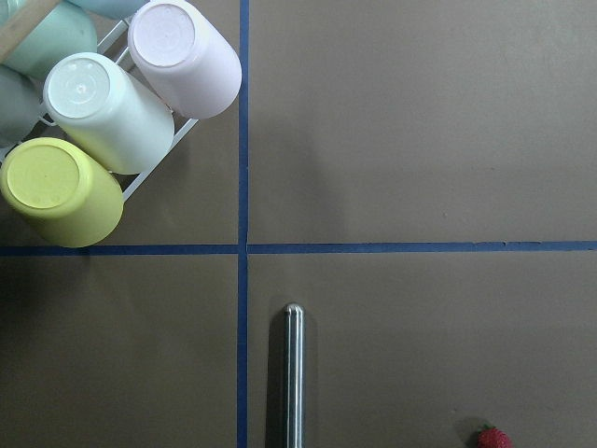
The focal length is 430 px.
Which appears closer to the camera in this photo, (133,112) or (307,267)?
(133,112)

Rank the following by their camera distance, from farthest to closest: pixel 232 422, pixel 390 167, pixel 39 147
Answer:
pixel 390 167
pixel 232 422
pixel 39 147

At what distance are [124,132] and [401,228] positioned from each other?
27.2cm

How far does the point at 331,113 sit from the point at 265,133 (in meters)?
0.072

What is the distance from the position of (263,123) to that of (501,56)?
0.265 meters

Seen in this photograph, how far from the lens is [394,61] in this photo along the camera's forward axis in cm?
46.1

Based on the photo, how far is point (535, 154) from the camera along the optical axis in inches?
17.74

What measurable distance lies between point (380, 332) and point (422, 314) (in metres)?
0.046

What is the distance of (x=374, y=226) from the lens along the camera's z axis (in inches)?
17.31

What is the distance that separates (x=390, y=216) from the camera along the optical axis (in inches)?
17.37

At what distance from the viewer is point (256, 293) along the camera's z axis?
0.430 metres

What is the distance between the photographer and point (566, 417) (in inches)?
16.49

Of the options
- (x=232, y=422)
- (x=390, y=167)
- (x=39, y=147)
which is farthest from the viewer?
(x=390, y=167)

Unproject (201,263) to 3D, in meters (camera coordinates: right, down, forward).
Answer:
(-0.097, 0.037, 0.433)

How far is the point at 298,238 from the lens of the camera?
437 mm

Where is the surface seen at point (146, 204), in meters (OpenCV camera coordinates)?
(-0.154, -0.022, 0.439)

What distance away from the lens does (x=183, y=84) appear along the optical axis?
31.7 centimetres

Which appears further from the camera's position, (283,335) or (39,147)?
(283,335)

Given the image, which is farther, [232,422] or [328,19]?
[328,19]

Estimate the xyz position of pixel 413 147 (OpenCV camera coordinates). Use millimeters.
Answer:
(119, -82, 450)

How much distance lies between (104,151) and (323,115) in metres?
0.223

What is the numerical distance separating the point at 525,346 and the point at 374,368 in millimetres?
151

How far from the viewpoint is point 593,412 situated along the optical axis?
1.377ft
